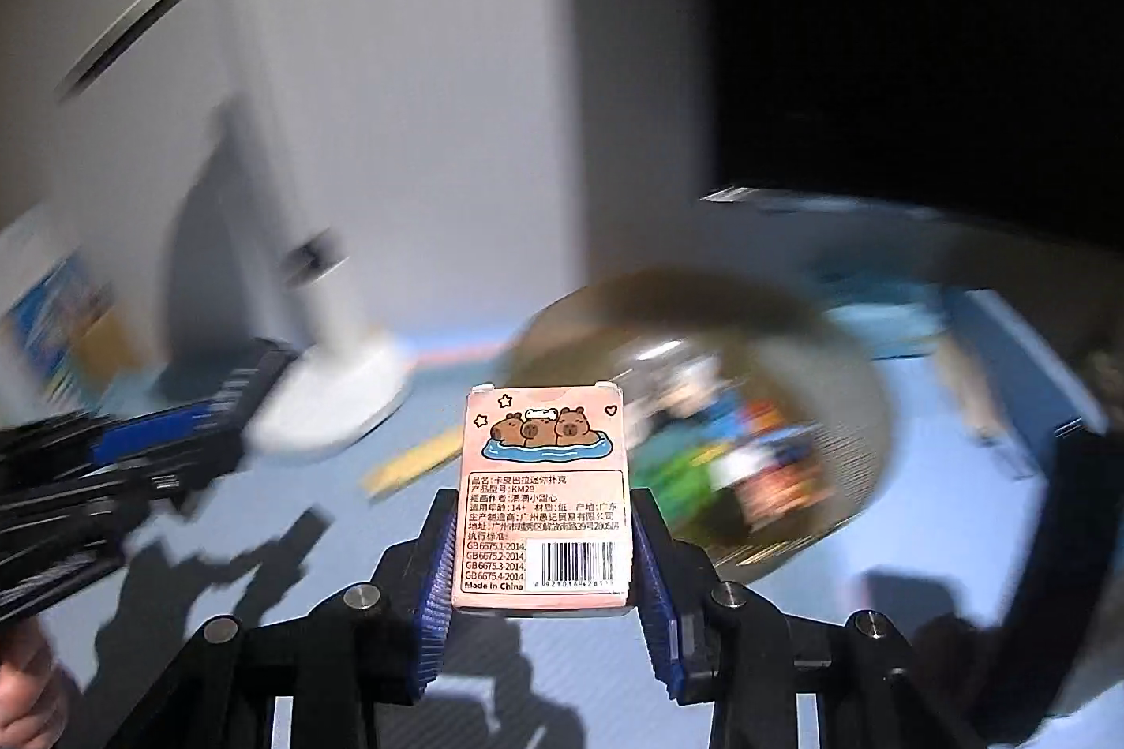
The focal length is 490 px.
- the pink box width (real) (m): 0.04
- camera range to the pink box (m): 0.11
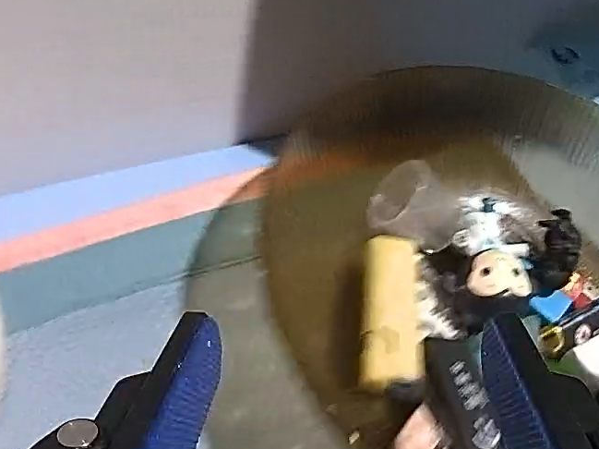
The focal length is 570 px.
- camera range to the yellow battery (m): 0.24
